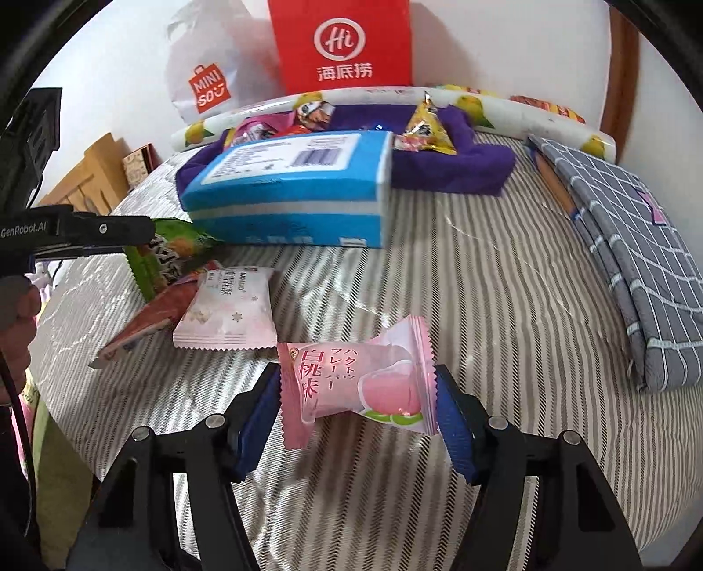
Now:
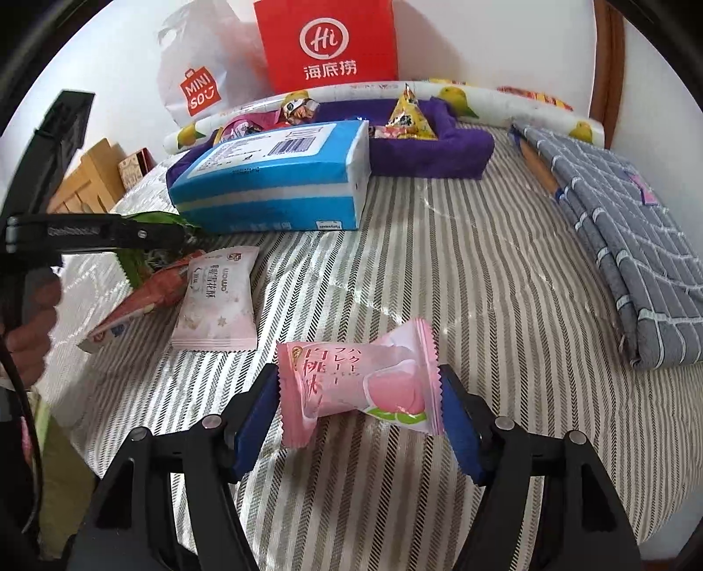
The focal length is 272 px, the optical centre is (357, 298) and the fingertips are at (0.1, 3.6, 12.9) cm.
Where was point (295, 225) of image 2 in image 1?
[317, 240]
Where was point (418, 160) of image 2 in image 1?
[439, 174]
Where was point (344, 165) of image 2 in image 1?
[374, 183]
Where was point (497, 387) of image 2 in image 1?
[518, 409]
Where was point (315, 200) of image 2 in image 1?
[340, 216]
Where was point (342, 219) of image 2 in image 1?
[367, 237]
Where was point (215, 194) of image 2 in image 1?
[232, 203]
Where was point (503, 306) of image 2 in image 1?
[525, 333]
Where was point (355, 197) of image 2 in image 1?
[382, 215]
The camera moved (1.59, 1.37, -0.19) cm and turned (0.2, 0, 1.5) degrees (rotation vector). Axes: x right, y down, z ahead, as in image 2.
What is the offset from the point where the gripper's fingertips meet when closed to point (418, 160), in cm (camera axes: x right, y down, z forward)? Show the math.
In image 1: (439, 174)
Lens distortion: too large to triangulate
Estimated depth: about 21.2 cm
Right of the camera: about 5.4 cm
Down from the camera: about -12.2 cm
From the fingertips = (right, down, depth) - fingertips = (5.4, -12.2, 21.2) - (0.1, 3.6, 12.9) = (5.3, -15.8, 8.3) cm
Between the fingers? no
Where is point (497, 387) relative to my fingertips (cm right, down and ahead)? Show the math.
In image 1: (518, 409)
Lens distortion: too large to triangulate
Estimated depth: about 11.3 cm
Right of the camera: about 6.7 cm
Down from the camera: about 4.2 cm
From the fingertips = (right, down, depth) - fingertips = (6.7, 4.2, 11.3) - (0.1, 3.6, 12.9) = (6.6, 0.6, -1.6) cm
Between the fingers? no
